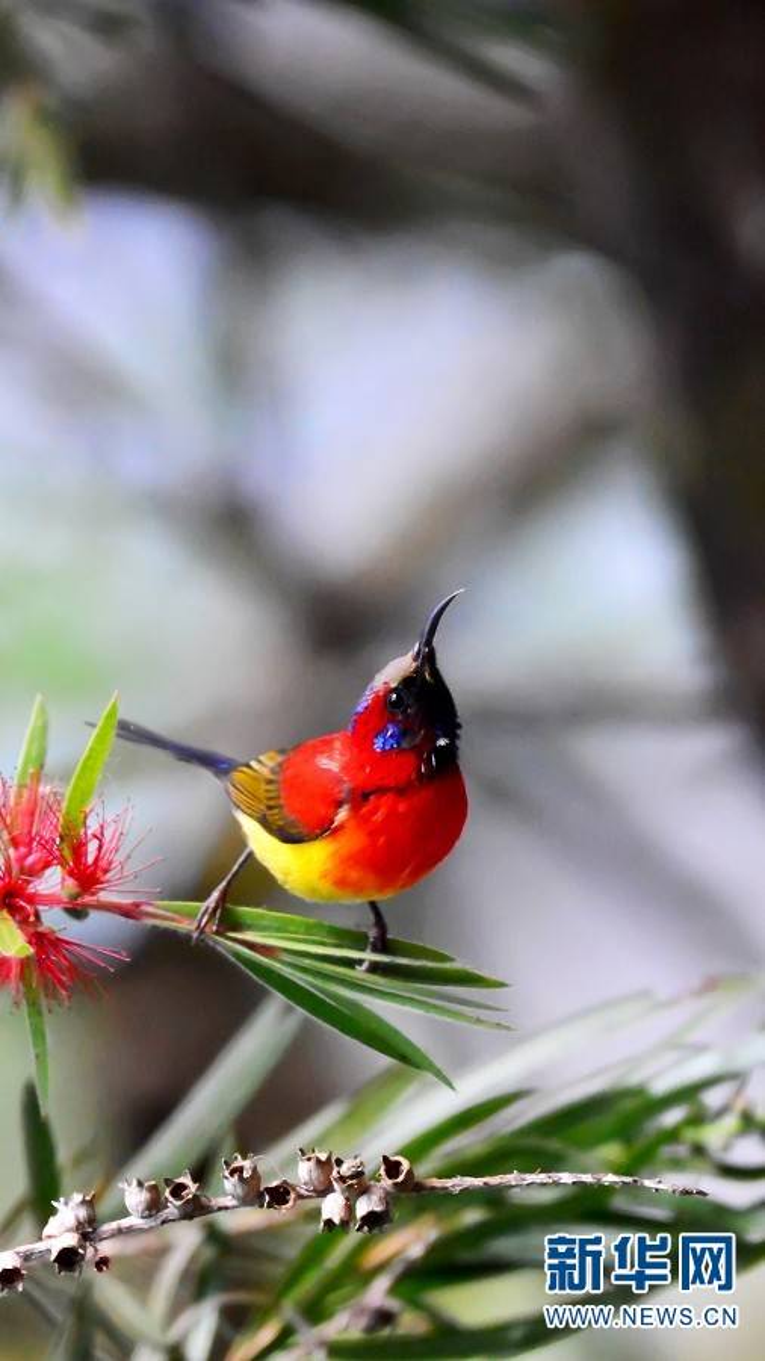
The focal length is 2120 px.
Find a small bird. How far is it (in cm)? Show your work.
Position in the image: (351, 794)
Opposite edges: (197, 918), (457, 722)
Span in pixels = √((457 - 197)² + (918 - 722)²) = 326 px
True span ≈ 7.6 cm
Depth = focal length · true span / span in pixels = 2120 · 7.6 / 326 = 49.4 cm
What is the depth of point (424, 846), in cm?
48.8
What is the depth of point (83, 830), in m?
0.485
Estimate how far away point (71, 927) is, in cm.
50.3
